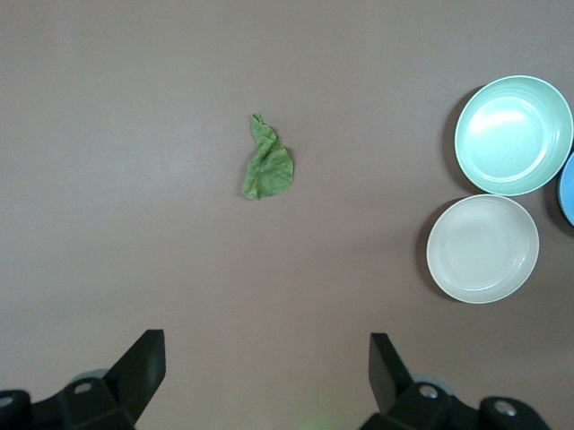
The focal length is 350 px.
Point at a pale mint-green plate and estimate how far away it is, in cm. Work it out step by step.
Position in the image: (515, 127)
Edge pixels: (470, 179), (557, 91)
Span in pixels = √((557 - 470)² + (179 - 91)²) = 124 px
Actual span ≈ 19.7 cm
Distance from the camera = focal length × actual span / span in pixels = 350 × 19.7 / 124 = 55.6 cm
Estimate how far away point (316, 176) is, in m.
0.615
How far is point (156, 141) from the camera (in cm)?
60.9
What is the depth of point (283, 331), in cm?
66.0
